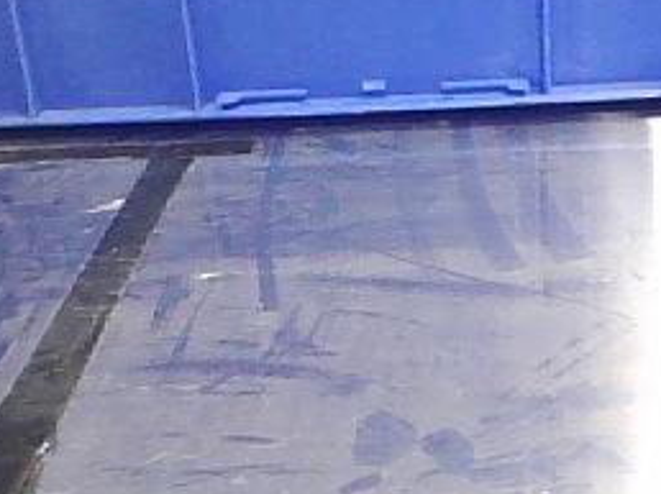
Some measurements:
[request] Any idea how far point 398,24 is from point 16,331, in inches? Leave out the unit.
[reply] 8
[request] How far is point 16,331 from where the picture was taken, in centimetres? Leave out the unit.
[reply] 35
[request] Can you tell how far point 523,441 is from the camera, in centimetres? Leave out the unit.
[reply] 27
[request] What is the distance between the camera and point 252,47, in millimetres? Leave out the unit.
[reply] 500
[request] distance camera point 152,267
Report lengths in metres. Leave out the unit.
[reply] 0.38
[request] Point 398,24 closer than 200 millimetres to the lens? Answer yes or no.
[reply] no
